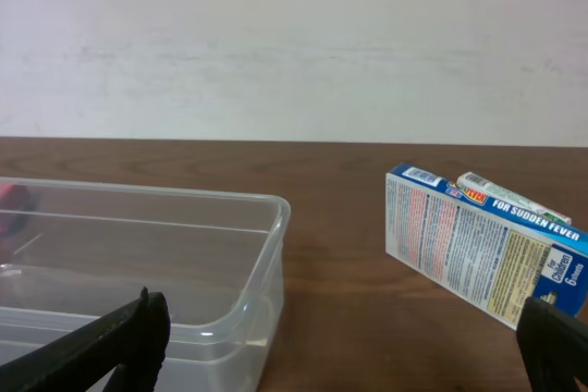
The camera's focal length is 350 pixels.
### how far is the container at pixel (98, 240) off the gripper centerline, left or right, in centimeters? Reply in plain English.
To line the gripper up with the container at pixel (98, 240), it needs to move 22.9 centimeters left.

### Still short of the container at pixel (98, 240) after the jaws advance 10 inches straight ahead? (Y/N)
N

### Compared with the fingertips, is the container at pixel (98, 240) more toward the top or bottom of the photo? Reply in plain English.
The container at pixel (98, 240) is nearer the top of the photo than the fingertips.

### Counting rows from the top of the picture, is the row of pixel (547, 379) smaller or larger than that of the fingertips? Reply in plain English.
The row number is larger for pixel (547, 379).

